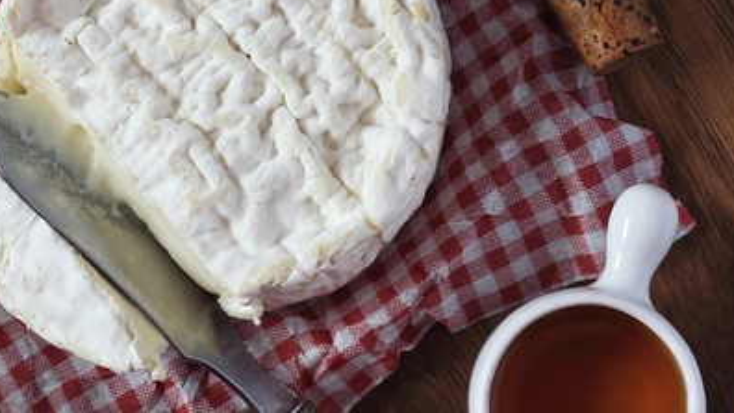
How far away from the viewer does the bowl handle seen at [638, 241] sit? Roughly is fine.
0.47m
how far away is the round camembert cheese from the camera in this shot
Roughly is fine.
0.49m
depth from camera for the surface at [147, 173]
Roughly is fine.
0.48m
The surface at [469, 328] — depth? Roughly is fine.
0.51m
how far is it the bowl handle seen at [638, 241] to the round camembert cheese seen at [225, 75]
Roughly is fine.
0.10m
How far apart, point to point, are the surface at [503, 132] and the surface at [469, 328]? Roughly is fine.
0.05m
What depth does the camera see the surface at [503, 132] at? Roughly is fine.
0.51m
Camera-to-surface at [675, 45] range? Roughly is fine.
0.51m
